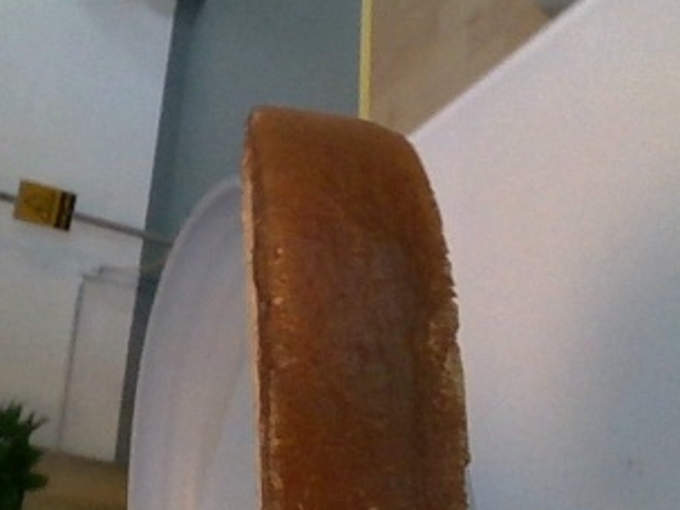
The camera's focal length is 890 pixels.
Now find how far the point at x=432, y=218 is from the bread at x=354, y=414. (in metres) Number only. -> 0.023
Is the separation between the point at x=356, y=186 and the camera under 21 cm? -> yep
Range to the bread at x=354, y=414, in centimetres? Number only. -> 7.5
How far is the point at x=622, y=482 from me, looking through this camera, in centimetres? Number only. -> 54.1
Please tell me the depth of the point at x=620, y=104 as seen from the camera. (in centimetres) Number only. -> 64.4
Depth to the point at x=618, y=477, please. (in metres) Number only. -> 0.545
